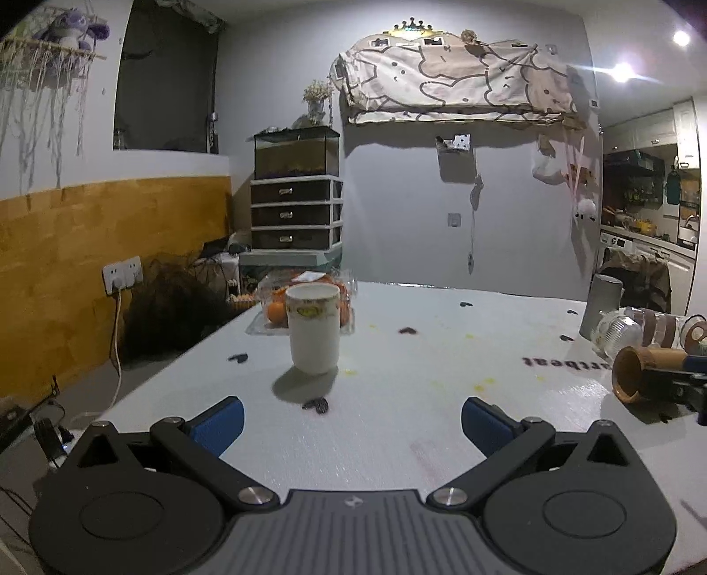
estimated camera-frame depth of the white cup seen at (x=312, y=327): 37.2 centimetres
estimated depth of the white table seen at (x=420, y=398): 35.8 centimetres
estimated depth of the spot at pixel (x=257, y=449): 28.0 centimetres
